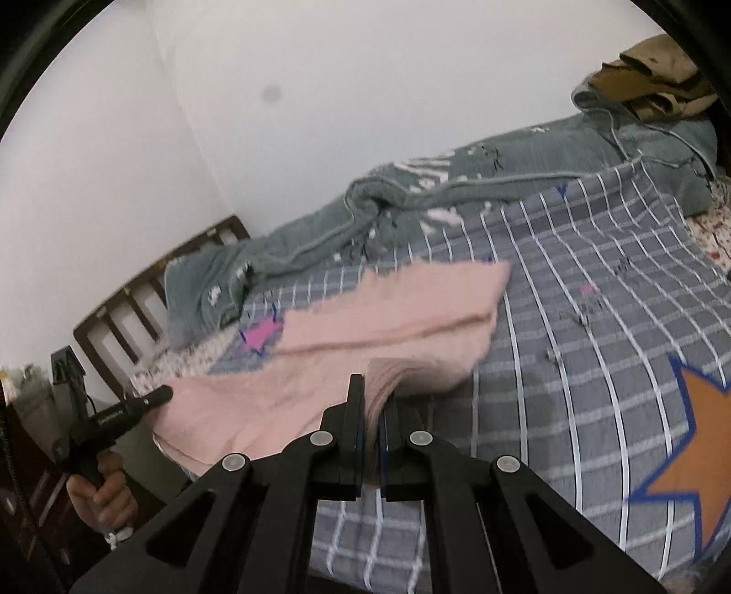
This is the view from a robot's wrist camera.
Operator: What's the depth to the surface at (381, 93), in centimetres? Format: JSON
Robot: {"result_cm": 73.4}
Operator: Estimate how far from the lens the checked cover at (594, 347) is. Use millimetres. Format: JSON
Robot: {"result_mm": 199}
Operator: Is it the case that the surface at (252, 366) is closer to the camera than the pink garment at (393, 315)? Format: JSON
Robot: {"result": false}
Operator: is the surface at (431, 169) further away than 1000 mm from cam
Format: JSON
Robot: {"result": false}
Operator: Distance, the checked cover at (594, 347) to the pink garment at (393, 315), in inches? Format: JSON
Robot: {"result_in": 10.7}
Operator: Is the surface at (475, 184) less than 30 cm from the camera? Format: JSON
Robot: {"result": false}
